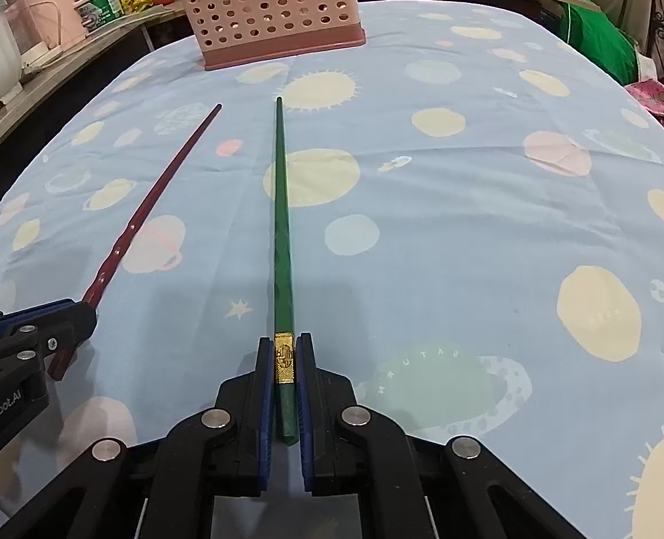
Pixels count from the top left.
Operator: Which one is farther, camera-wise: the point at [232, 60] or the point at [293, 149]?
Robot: The point at [232, 60] is more distant.
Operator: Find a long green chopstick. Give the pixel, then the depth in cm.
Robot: [281, 220], 16.5 cm
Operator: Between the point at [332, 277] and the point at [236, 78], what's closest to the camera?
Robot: The point at [332, 277] is nearer.
